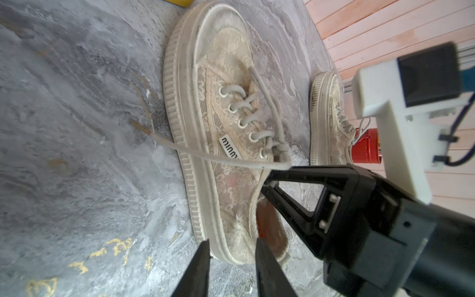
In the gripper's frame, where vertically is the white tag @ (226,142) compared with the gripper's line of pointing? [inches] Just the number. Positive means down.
-1.1
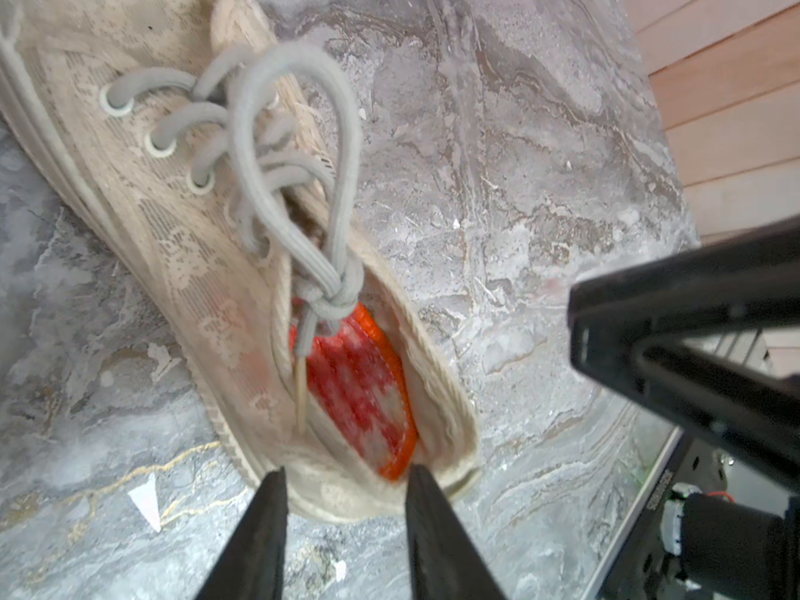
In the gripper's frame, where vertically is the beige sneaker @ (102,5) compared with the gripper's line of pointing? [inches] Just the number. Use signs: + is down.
-3.8
